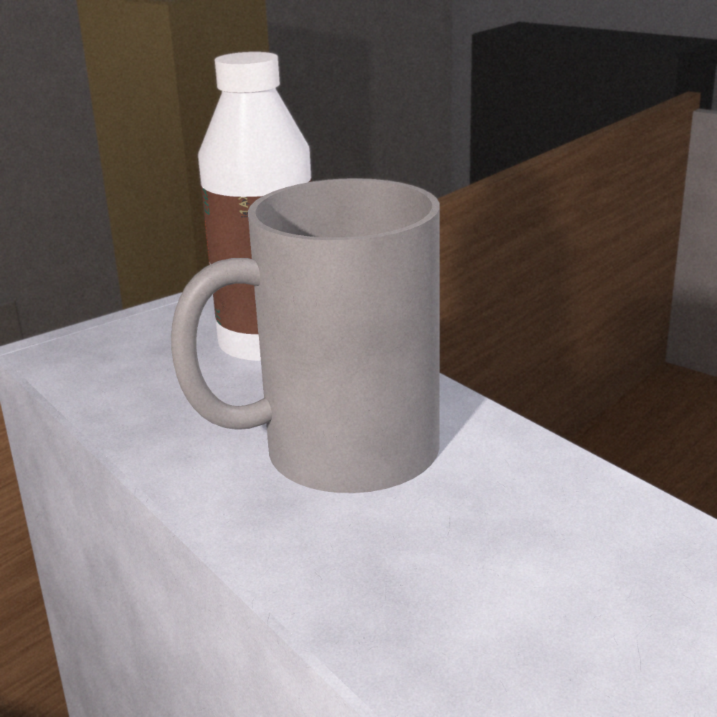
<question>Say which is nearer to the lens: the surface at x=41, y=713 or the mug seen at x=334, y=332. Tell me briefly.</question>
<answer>The mug seen at x=334, y=332, I think.</answer>
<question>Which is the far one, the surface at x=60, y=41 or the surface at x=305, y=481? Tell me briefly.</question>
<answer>the surface at x=60, y=41</answer>
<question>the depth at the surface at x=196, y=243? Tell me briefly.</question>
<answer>About 176.9 cm.</answer>
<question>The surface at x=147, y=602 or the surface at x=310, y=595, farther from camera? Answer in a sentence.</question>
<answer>I'd go with the surface at x=147, y=602.</answer>
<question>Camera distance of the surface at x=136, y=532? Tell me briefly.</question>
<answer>43.9 cm from the camera.</answer>
